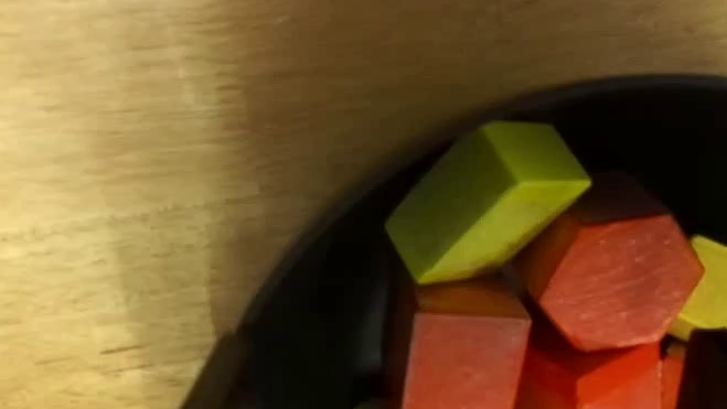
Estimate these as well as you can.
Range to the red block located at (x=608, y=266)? 0.182 m
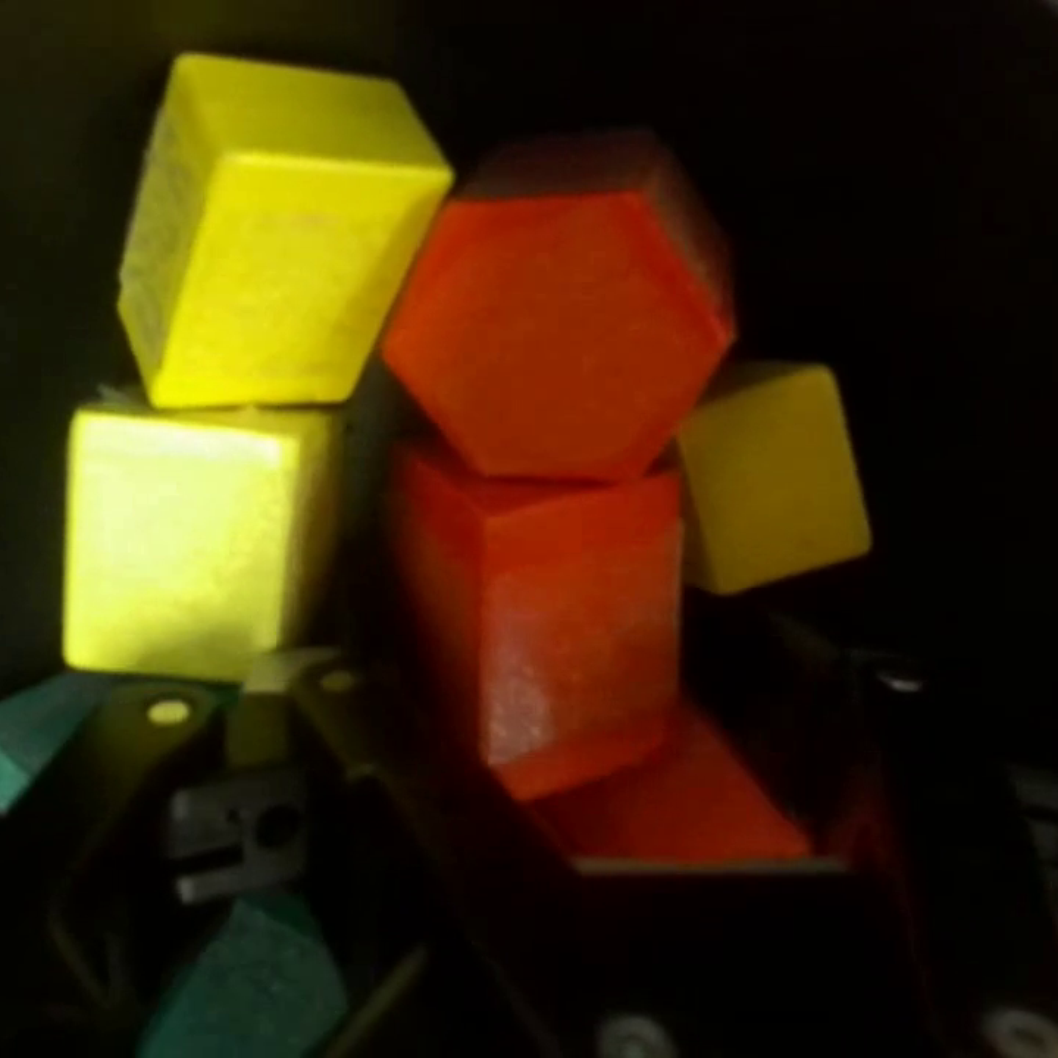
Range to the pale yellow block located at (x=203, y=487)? 0.131 m
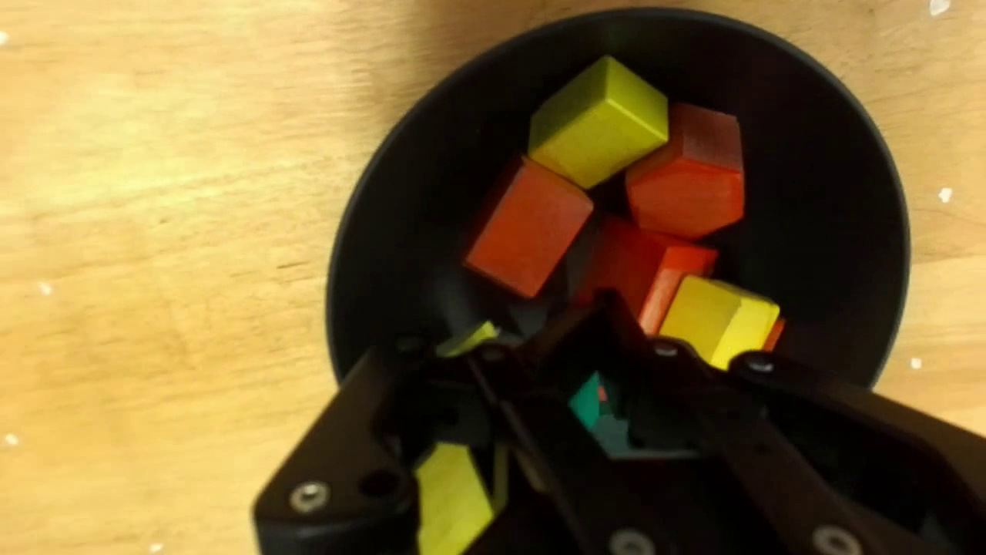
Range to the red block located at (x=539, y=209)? 0.187 m
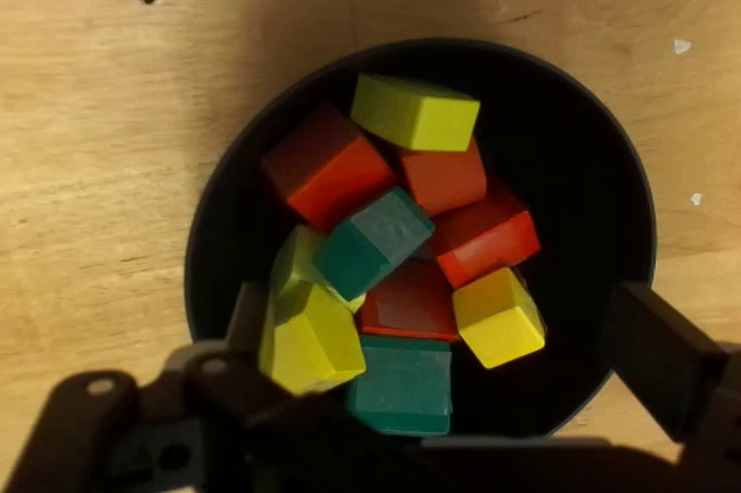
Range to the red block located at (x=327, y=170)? 0.224 m
